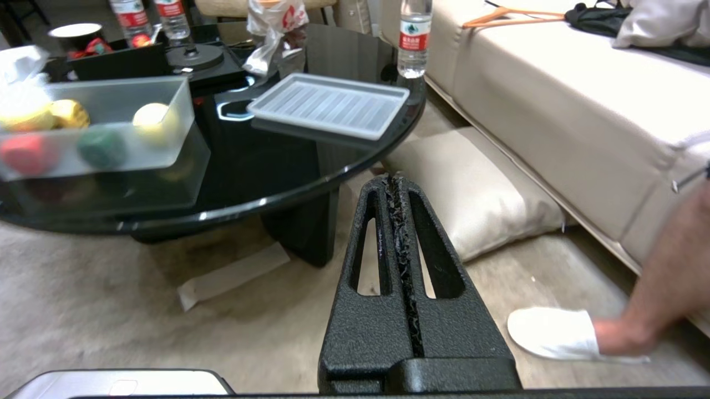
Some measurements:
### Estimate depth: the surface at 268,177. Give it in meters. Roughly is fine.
0.53 m.

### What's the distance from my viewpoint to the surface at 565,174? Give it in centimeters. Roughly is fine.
86 cm.

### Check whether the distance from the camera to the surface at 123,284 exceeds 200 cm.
No.

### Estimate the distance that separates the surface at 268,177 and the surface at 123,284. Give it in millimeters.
622 mm.

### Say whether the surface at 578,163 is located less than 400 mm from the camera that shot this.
No.

